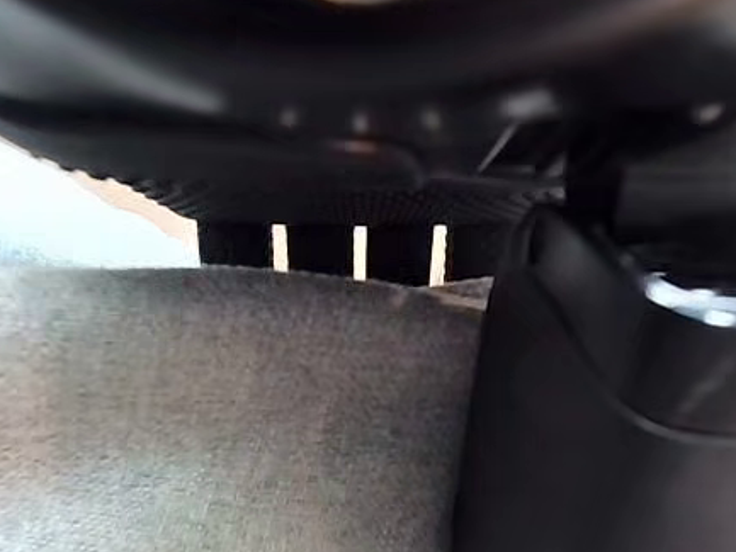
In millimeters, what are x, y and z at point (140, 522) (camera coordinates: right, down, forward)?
(-32, 34, 66)

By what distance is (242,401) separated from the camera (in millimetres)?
72

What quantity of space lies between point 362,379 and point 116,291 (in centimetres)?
3.9

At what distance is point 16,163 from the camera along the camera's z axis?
4.17 inches

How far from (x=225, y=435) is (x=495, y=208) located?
5.0 cm

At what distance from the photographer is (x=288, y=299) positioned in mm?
76

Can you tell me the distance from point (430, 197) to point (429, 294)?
0.054 ft

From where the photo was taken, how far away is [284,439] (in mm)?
72

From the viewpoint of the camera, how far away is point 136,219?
0.115 metres

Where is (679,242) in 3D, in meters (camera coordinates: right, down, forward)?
(0.031, -0.003, 0.052)

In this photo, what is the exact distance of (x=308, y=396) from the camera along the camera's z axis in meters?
0.074

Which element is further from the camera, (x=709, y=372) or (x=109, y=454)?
(x=109, y=454)

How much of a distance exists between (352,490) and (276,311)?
0.096ft

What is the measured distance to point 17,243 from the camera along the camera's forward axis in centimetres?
8.4

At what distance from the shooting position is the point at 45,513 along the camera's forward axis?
65mm

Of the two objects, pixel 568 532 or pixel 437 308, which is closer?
pixel 568 532

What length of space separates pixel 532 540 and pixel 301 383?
38 millimetres

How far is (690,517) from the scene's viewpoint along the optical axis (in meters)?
0.046

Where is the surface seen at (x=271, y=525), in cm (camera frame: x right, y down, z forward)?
(-1.4, 3.6, 6.9)

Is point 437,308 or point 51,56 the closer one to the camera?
point 51,56

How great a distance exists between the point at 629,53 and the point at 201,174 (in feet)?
0.150
